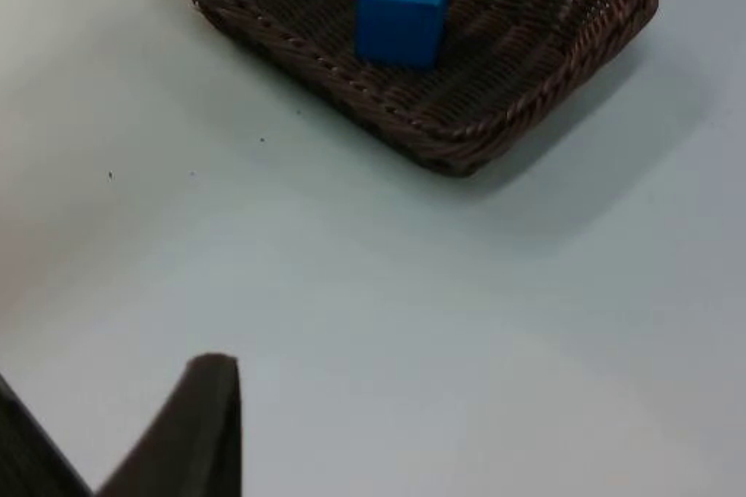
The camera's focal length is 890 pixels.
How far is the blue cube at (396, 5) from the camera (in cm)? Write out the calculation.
True span ≈ 5.1 cm
Endpoints: (357, 0), (444, 13)
Apparent span = sqrt((444 - 357)^2 + (13 - 0)^2) = 88 px
Depth = focal length * true span / apparent span = 890 * 5.1 / 88 = 51.6 cm
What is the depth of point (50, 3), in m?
0.623
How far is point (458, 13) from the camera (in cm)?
58.2
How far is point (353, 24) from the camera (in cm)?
57.7
